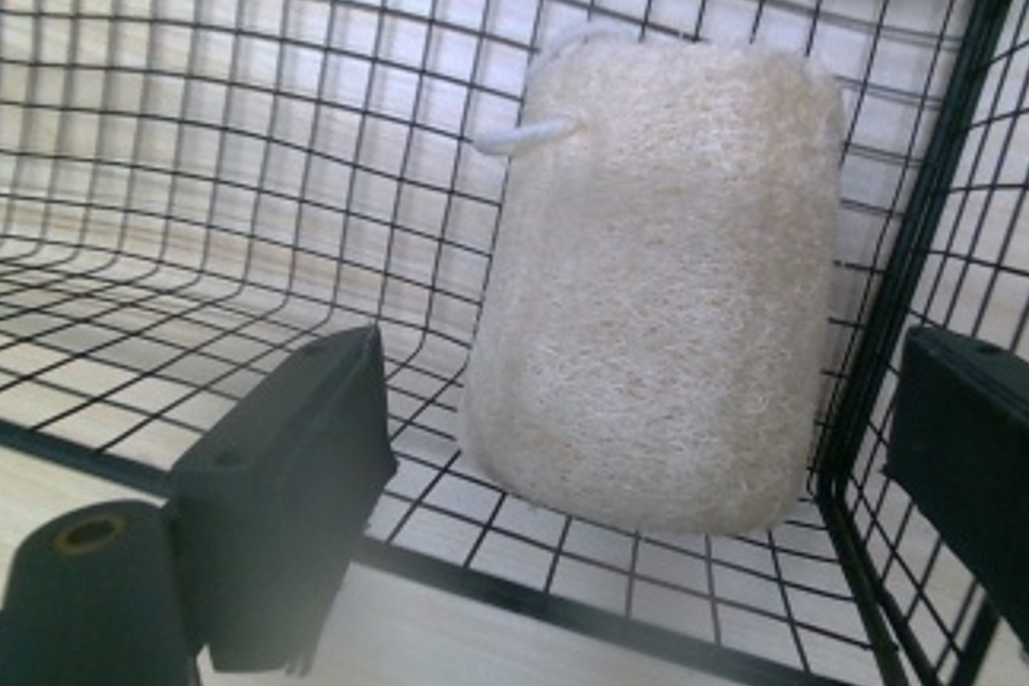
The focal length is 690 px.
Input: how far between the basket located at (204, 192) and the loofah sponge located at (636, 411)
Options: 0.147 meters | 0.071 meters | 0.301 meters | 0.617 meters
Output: 0.147 meters
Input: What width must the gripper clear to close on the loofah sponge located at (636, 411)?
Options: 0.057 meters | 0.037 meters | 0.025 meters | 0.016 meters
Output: 0.057 meters
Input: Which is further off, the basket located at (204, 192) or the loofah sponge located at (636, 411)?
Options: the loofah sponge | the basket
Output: the basket
